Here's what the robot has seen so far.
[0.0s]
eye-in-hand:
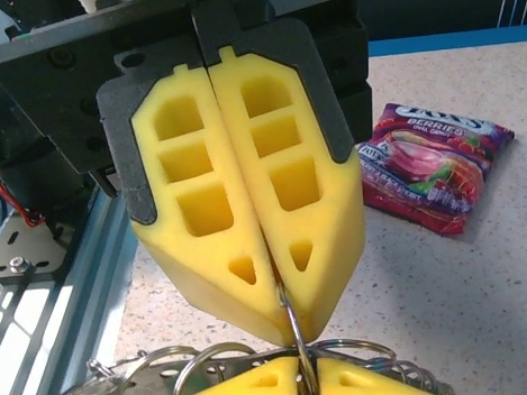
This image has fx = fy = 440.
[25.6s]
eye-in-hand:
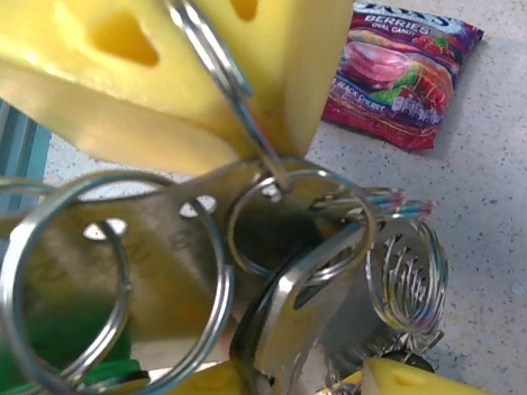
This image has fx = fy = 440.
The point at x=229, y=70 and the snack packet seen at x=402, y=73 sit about 308 millimeters from each other.
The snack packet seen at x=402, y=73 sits 322 millimeters from the camera.
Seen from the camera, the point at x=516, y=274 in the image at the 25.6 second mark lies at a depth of 245 millimeters.
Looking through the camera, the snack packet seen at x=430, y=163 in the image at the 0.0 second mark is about 377 millimeters away.
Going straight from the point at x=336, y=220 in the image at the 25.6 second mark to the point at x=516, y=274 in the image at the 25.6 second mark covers 219 millimeters.
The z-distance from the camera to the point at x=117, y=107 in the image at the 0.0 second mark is 107 millimeters.
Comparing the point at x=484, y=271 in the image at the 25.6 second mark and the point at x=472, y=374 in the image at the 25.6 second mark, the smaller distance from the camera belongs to the point at x=472, y=374 in the image at the 25.6 second mark.
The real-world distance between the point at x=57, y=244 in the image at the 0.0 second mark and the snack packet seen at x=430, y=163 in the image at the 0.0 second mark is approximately 329 millimeters.
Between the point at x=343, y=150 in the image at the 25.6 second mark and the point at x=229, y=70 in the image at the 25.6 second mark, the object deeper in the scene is the point at x=343, y=150 in the image at the 25.6 second mark.
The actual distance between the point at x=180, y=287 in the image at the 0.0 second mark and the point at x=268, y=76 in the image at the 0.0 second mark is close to 52 millimeters.
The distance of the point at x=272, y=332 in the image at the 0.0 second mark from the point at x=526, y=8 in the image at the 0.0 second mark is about 742 millimeters.
